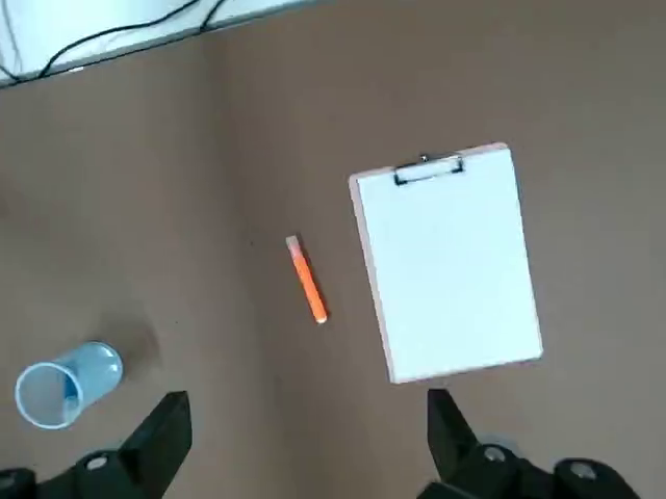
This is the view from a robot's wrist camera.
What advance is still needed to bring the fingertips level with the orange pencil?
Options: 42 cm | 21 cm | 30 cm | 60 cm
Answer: 42 cm
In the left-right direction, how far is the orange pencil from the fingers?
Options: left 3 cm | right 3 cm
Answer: left 3 cm
